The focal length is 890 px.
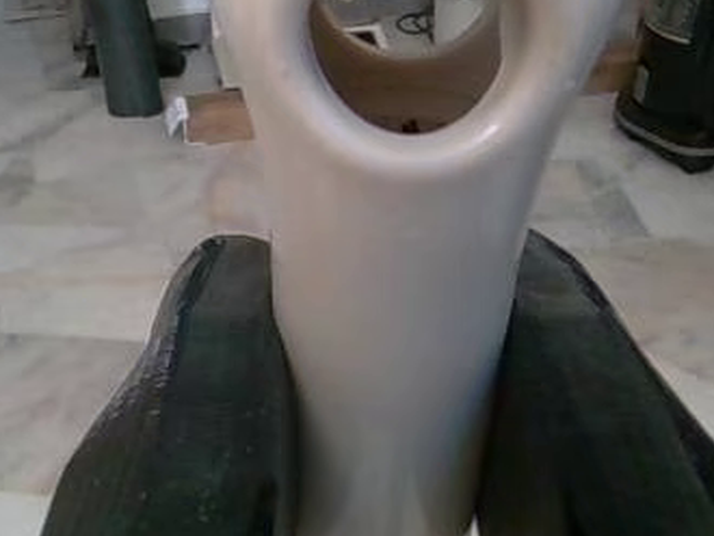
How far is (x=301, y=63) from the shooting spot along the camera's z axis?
6.4cm

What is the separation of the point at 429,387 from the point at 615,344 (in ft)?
0.057

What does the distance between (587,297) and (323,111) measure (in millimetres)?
44

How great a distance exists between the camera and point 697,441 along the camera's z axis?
7.3 cm

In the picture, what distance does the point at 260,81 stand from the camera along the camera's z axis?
0.214ft

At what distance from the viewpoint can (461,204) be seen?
6.3 centimetres

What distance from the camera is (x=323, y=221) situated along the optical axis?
2.55 inches

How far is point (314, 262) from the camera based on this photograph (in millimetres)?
67

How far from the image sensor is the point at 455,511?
0.086 metres

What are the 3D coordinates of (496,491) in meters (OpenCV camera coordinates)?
(0.012, 0.020, 0.079)

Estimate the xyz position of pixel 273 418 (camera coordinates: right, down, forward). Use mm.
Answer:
(-7, 12, 69)

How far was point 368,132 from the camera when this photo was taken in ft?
0.203

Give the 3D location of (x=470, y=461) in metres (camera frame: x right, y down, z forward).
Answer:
(0.010, 0.017, 0.081)

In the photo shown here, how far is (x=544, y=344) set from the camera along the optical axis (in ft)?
0.247
